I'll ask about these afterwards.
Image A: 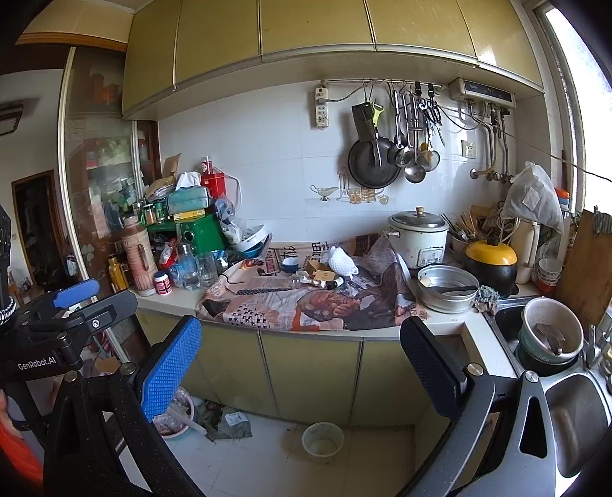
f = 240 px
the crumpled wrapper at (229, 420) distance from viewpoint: 95.8 cm
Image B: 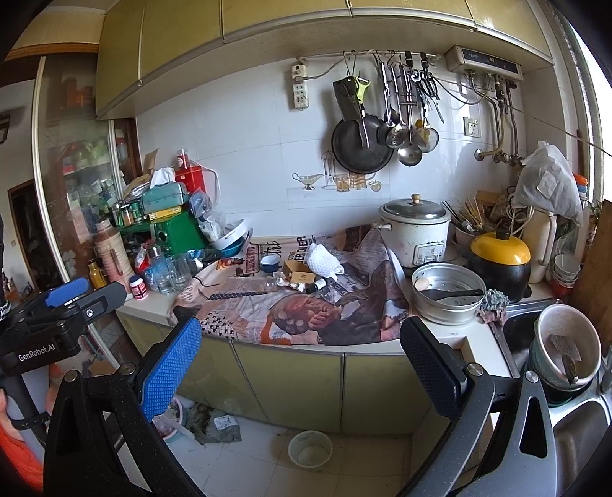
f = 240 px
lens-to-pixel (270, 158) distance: 95.1 cm
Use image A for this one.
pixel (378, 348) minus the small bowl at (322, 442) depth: -17.4 cm
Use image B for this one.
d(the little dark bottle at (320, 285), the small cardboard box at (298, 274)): 7.5 cm
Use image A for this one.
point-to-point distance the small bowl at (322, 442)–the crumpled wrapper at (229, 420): 48.5 cm
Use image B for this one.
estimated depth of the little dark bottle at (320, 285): 72.4 cm
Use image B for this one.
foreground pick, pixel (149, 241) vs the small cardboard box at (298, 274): the small cardboard box at (298, 274)
